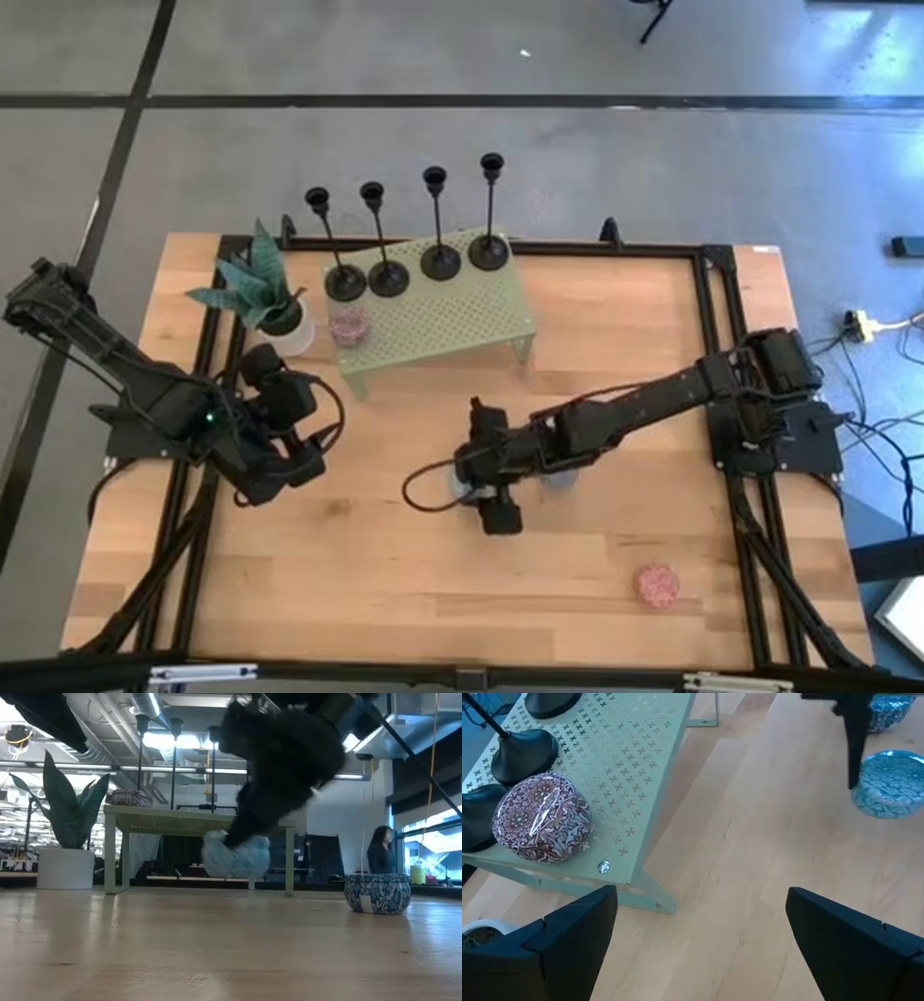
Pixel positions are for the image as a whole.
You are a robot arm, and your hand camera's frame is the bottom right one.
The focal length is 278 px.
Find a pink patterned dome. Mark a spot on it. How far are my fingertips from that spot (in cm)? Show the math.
Where the fingertips would meet: at (700, 898), depth ≈ 11.0 cm
Pink patterned dome: at (542, 817), depth ≈ 18.0 cm
Forward = object depth - fingertip depth = 18.0 - 11.0 = 7.0 cm
Right of the fingertips ≈ -9.6 cm
Down from the fingertips ≈ -4.0 cm
Total distance = √(forward² + right² + down²) = √(7.0² + (-9.6)² + (-4.0)²) = 12.5 cm
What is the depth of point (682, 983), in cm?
28.2
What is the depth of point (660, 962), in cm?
29.7
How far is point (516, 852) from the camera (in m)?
0.182
